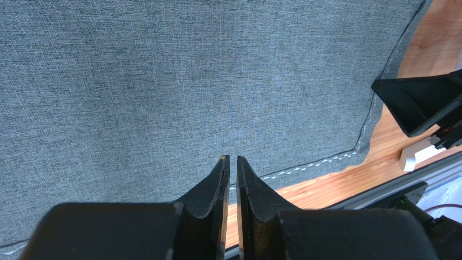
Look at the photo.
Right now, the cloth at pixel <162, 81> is 9 centimetres from the gripper tips.
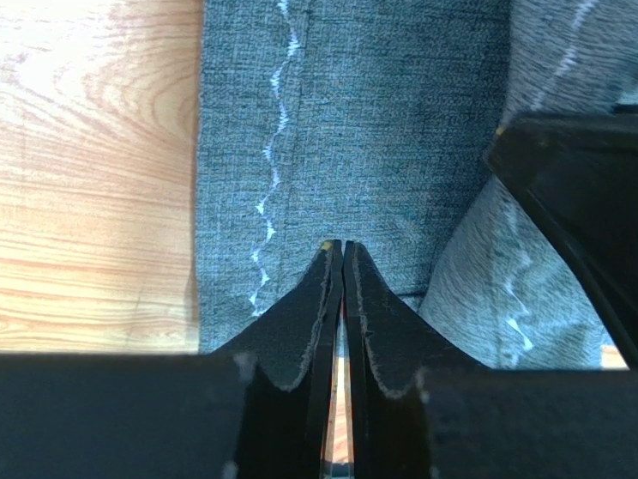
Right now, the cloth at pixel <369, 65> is 6 centimetres from the gripper tips.
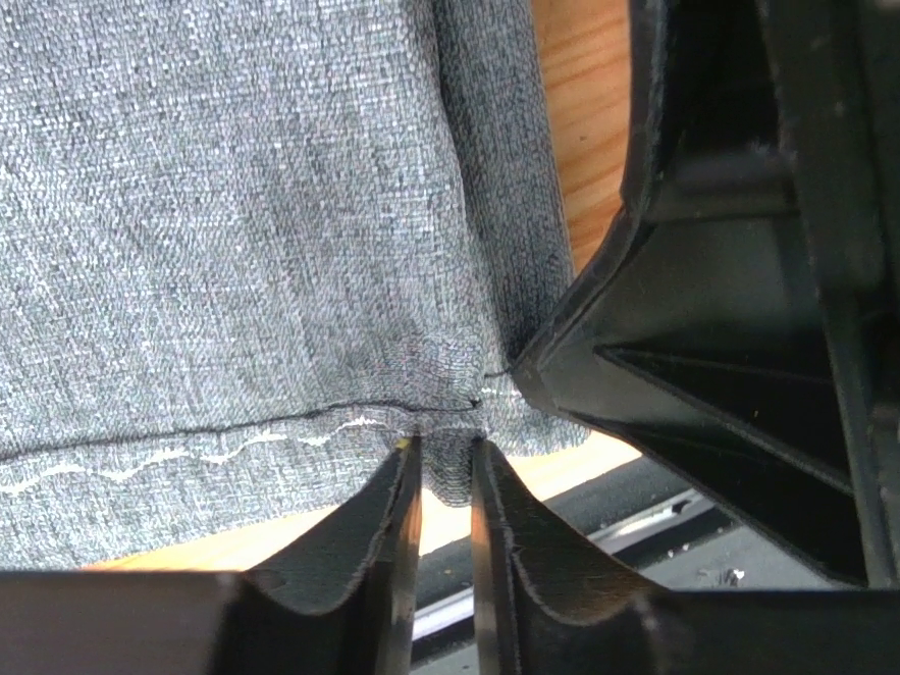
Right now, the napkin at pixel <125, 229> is 8 centimetres from the gripper tips.
